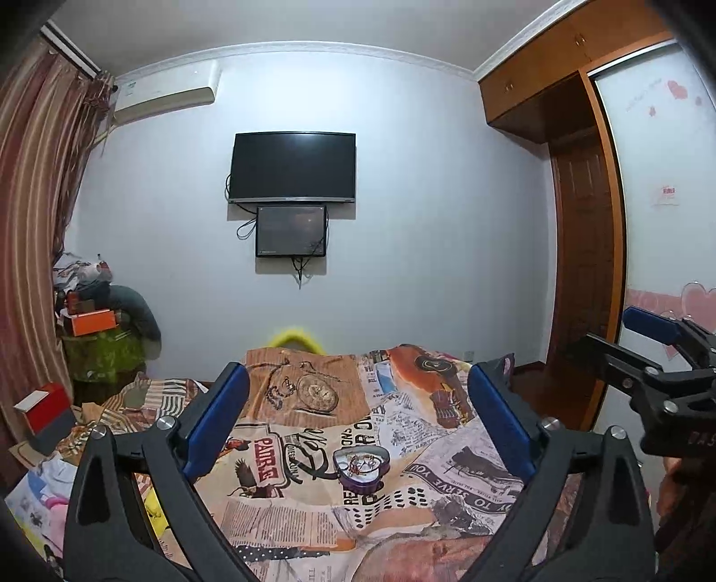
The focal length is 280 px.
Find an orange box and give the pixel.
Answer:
(92, 323)

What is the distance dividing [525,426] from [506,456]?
0.016 metres

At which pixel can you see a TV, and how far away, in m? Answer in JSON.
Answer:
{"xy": [293, 167], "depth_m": 1.432}

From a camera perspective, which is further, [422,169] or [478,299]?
[478,299]

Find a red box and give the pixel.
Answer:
(43, 408)

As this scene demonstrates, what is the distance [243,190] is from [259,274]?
1.638 ft

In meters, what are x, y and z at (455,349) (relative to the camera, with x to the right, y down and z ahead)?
(0.692, 0.436, 1.854)

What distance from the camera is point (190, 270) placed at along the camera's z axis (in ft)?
4.707

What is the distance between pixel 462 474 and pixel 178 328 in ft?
5.573

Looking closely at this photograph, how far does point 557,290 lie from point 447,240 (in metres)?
1.124

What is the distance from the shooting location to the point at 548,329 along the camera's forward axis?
196.3 centimetres

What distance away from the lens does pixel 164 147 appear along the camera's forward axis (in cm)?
129.9

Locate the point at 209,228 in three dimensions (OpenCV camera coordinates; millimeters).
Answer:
(-887, -359, 1438)

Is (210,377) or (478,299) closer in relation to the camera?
(210,377)

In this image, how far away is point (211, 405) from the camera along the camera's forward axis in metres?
0.083

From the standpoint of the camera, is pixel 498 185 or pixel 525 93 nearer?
pixel 525 93

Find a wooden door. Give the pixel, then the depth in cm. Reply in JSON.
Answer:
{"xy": [586, 278], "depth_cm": 153.2}

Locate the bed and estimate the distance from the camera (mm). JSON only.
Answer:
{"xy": [313, 519], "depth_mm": 291}

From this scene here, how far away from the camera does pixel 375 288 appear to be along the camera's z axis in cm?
168.0

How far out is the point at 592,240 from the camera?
1.454 metres

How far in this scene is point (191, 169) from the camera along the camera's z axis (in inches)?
53.78

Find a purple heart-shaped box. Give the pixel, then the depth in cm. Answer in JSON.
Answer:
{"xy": [363, 471], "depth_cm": 38.5}

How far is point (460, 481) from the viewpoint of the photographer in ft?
1.117
